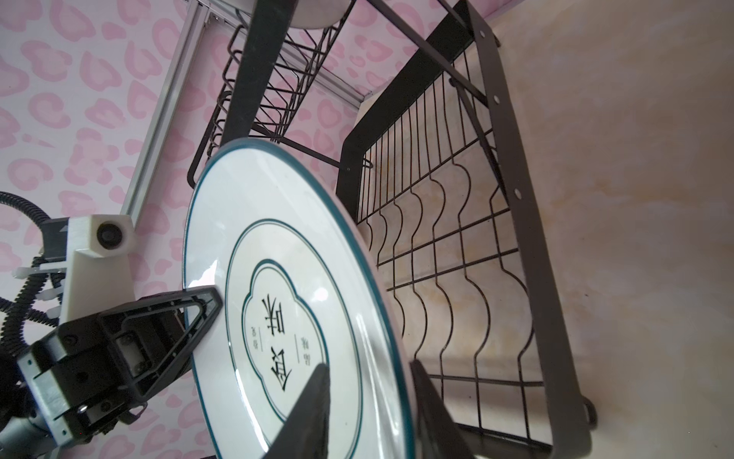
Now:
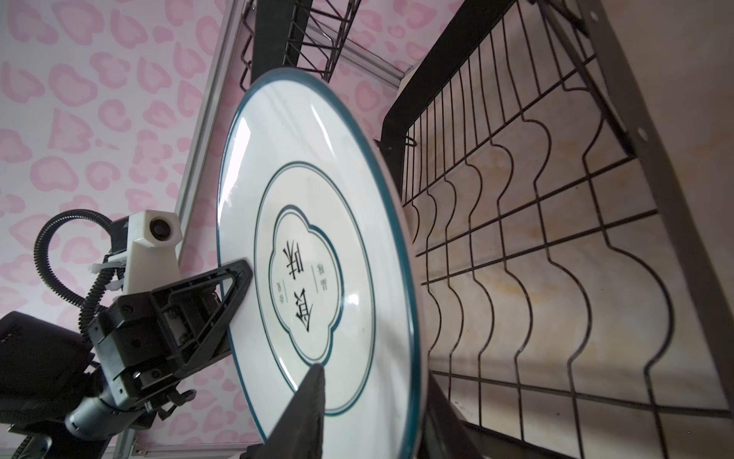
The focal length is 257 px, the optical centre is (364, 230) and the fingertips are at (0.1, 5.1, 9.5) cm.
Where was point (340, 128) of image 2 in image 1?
[317, 203]
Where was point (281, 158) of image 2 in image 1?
[258, 213]
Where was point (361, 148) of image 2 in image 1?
[337, 222]
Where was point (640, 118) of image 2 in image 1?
[519, 180]
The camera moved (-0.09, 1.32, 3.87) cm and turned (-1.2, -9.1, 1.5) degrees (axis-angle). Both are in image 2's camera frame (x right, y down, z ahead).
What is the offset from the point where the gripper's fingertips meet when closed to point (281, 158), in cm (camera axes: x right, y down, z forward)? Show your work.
Same point in image 1: (258, 213)
Lens distortion: small, but non-square pixels can throw off triangulation
Estimated depth ≈ 13.6 cm
Right of the camera ≈ -4.4 cm
Down from the camera ≈ -3.6 cm
Offset = (right, down, depth) - fingertips = (-4.4, -3.6, 13.6) - (0.1, 5.1, 9.5) = (-4.5, -8.7, 4.1) cm
Between the fingers? no
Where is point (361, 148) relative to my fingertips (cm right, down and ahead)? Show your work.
Same point in image 1: (337, 222)
Lens distortion: small, but non-square pixels can throw off triangulation
Estimated depth ≈ 7.6 cm
Right of the camera = (x - centre x) * depth / focal length = (361 - 364) * 7.6 / 257 = -0.1 cm
Down from the camera = (y - centre y) * depth / focal length = (148 - 230) * 7.6 / 257 = -2.4 cm
Offset = (right, down, depth) - fingertips = (-0.1, -2.4, 7.6) - (0.1, 5.1, 9.5) = (-0.2, -7.5, -1.9) cm
Between the fingers? no
